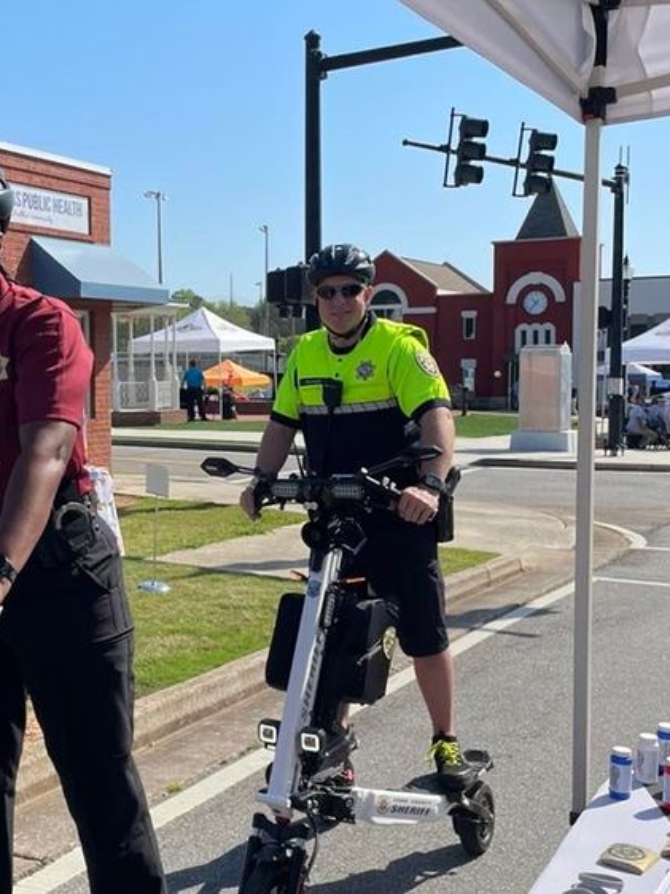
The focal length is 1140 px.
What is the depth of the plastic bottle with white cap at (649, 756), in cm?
325.0
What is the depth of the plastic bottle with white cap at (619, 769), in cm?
316.0
